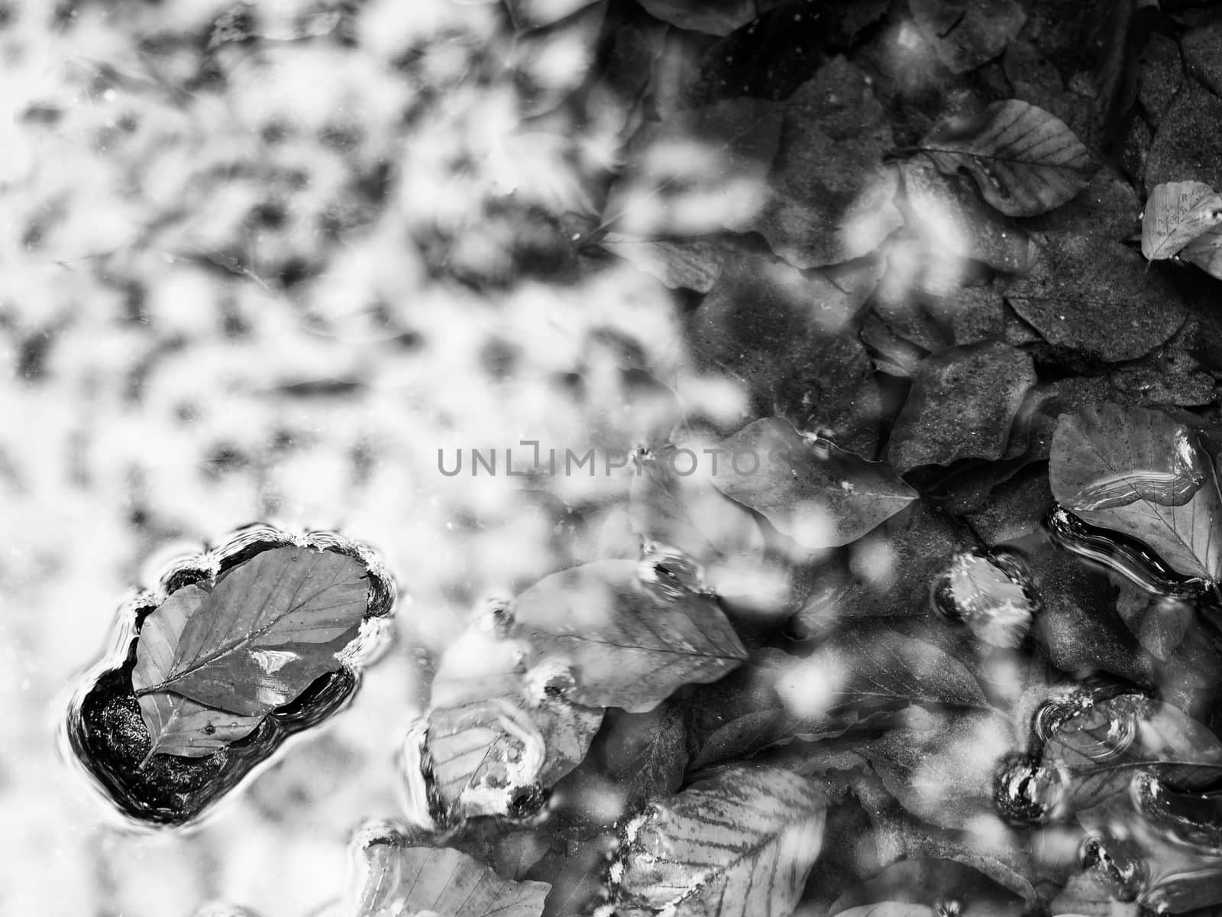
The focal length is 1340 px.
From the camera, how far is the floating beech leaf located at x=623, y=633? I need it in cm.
roughly 37.2 cm
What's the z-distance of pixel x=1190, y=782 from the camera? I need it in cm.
roughly 37.2 cm
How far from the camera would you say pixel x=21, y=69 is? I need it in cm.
roughly 41.4 cm
